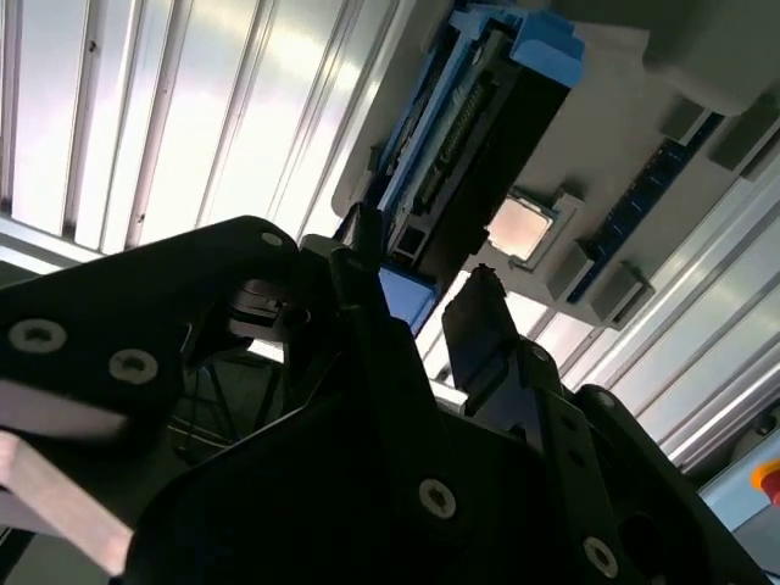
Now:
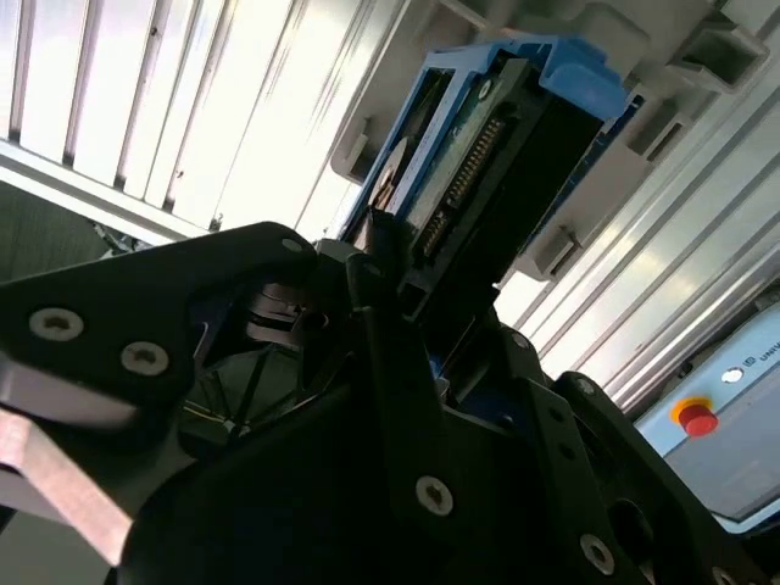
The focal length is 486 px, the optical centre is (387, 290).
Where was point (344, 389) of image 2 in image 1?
on the gripper
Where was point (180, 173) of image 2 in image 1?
[141, 217]
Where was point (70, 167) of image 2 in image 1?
[8, 215]
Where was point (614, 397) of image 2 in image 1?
[676, 452]
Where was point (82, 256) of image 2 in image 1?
hidden
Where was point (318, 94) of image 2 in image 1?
[303, 112]
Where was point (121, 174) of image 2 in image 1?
[69, 221]
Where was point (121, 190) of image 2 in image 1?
[71, 240]
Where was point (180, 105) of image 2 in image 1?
[133, 134]
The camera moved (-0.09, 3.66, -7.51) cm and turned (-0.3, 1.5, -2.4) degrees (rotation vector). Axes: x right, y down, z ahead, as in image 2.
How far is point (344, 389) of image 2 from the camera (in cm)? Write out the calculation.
Match in image 1: it moves with the camera, so can't triangulate
Depth by eye: about 8.7 cm
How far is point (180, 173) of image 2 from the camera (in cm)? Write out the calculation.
Match in image 1: (141, 217)
Lens distortion: small
With the camera's turn undone = (141, 217) rotated by (0.3, -1.5, 2.4) degrees = (128, 203)
Parallax in x = 128 - 180 = -52 px
Pixels from centre = 128 - 387 = -259 px
Depth = (focal length * move right - pixels from centre * move ahead) / parallax = (486 * (-0.09) - (-259) * (-7.51)) / (-52) = (-43.74 - 1945.09) / (-52) = -1988.83 / (-52) = 38.2 cm
